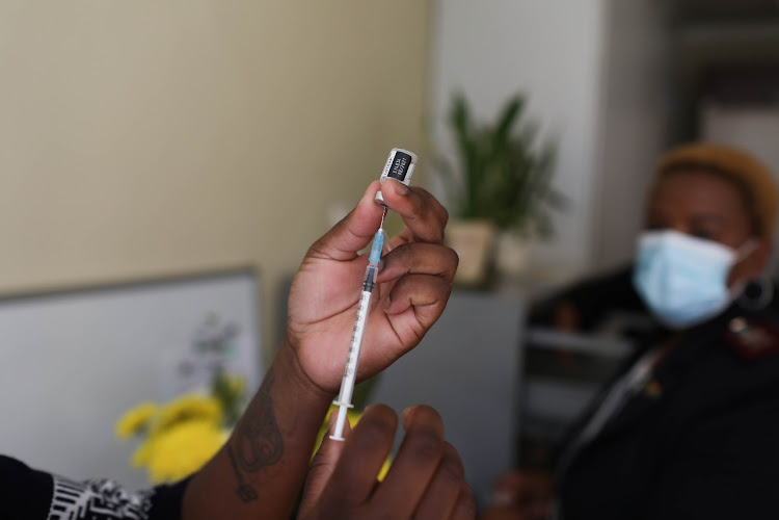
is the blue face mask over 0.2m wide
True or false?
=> false
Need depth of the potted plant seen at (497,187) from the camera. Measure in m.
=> Around 1.84m.
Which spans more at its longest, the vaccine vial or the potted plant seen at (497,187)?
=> my pick is the potted plant
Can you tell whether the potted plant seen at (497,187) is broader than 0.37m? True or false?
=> false
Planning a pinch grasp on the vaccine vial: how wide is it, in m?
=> 0.02m wide.
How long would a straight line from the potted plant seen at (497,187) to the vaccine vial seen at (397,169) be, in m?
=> Roughly 1.18m in a straight line.
